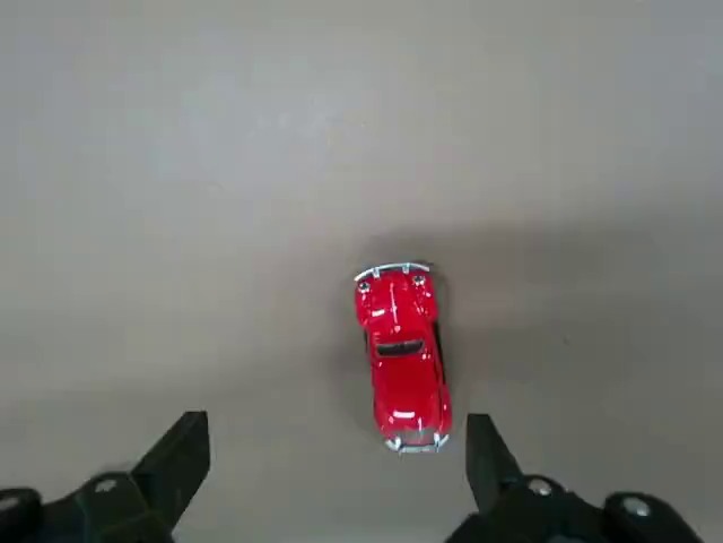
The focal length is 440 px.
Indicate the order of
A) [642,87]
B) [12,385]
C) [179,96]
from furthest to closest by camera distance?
[12,385]
[179,96]
[642,87]

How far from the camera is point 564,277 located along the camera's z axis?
25.1 cm

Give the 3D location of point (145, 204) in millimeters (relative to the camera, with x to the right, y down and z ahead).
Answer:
(-134, -45, 268)

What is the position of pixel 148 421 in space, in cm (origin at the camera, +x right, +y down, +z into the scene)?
(-14.7, 9.9, 29.9)

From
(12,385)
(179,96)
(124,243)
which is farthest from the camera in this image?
(12,385)

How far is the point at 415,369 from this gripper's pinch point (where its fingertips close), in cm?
8.9

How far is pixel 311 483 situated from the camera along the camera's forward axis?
0.30m

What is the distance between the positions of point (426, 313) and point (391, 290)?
0.02m

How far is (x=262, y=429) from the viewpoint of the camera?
0.29m

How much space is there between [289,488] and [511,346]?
176mm

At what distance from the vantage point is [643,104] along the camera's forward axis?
22.9 cm

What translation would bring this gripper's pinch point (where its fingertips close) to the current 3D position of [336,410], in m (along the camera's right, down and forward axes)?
(-0.009, 0.035, 0.127)

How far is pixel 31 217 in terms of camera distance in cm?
27.7

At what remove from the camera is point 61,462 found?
1.028 ft

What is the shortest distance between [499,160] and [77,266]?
0.27 meters

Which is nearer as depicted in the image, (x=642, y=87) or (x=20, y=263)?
(x=642, y=87)

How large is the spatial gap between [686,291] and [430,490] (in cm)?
19.6

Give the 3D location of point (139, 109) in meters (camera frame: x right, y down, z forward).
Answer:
(-0.132, -0.099, 0.256)

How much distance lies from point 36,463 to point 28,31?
288 millimetres

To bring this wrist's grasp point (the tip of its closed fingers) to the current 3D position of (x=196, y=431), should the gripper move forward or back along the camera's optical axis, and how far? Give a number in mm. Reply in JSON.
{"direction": "back", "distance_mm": 27}

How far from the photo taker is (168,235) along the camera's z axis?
27.0 centimetres

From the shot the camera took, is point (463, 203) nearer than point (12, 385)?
Yes

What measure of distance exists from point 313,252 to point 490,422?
162 mm

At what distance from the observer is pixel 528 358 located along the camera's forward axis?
263 mm

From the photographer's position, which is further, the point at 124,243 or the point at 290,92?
the point at 124,243

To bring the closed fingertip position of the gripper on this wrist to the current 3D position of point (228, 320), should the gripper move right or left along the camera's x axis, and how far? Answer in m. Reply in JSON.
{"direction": "left", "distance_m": 0.077}

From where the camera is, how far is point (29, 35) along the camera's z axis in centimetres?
25.4
